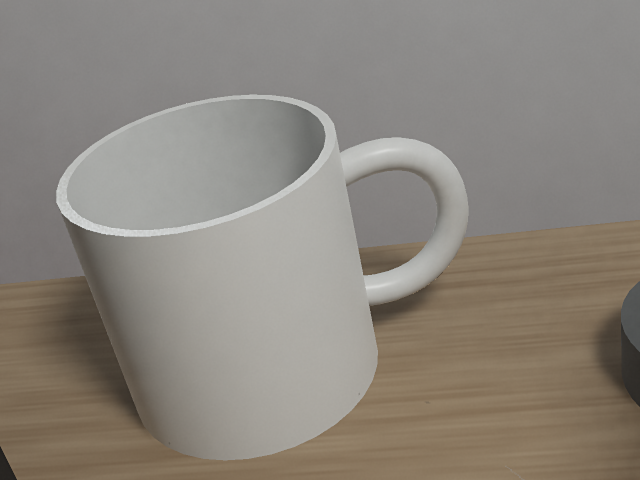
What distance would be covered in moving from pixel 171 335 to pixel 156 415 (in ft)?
0.126

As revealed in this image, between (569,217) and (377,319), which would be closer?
(377,319)

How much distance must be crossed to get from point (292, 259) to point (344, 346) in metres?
0.040

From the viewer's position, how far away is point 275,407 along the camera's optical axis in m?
0.271

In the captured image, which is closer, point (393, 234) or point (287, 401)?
point (287, 401)

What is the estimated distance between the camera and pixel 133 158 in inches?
11.88

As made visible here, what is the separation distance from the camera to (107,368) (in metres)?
0.328

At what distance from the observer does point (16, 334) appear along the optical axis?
0.356 meters

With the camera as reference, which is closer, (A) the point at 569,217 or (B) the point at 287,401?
(B) the point at 287,401

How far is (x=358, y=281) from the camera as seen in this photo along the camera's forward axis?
283mm

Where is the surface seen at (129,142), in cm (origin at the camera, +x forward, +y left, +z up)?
(29.9, 6.0, 3.1)

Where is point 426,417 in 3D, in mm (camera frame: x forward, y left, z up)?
(280, -32, -53)

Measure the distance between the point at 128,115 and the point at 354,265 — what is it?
0.431m

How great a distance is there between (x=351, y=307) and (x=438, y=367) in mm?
40

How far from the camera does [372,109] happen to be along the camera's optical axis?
653 millimetres

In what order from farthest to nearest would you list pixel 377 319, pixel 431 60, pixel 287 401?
pixel 431 60 → pixel 377 319 → pixel 287 401

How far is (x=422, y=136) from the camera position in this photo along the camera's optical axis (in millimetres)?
661

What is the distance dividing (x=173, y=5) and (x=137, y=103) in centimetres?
7.9

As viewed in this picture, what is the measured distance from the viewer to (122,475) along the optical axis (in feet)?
0.928

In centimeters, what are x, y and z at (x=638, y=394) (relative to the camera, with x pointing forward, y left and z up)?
(26.6, -9.0, -4.4)

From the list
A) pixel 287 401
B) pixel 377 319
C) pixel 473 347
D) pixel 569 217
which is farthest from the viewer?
pixel 569 217

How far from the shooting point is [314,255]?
0.257 metres

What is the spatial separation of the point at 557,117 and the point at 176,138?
0.400 metres
